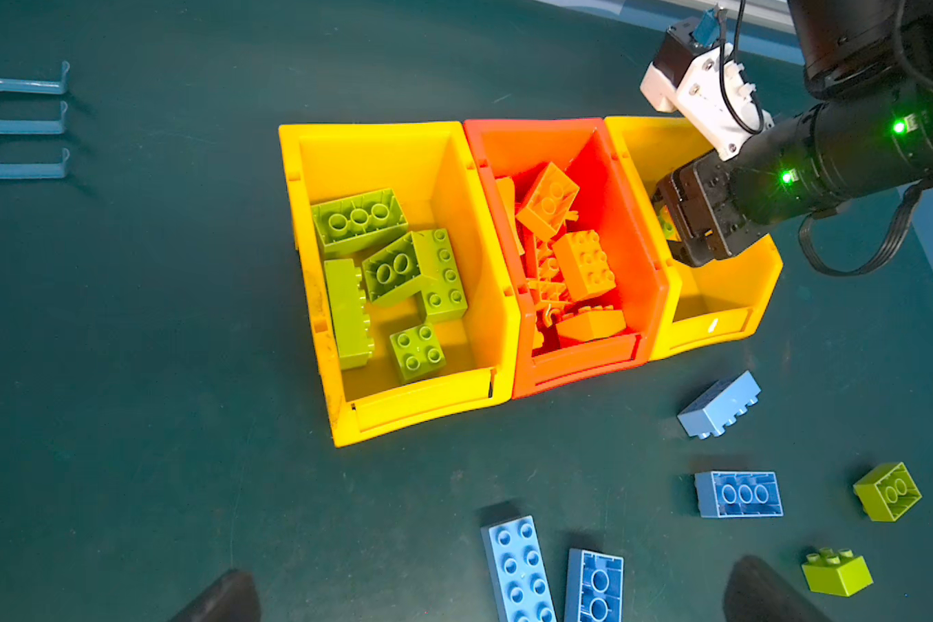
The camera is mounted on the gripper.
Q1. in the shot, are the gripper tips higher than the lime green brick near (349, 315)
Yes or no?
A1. no

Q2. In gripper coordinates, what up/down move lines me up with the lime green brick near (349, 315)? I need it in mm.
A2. down by 46 millimetres

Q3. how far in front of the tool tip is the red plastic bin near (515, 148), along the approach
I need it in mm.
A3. 286 millimetres

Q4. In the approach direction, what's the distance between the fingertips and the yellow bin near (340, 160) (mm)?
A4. 251 millimetres

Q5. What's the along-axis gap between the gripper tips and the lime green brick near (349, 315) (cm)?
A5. 19.8 centimetres

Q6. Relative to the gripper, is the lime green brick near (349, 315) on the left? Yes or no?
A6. yes

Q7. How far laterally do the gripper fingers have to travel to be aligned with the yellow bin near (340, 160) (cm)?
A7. left by 9.3 centimetres

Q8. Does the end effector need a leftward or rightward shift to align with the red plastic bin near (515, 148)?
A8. right

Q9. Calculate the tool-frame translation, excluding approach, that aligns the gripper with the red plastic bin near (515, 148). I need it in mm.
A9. right by 24 millimetres / up by 34 millimetres

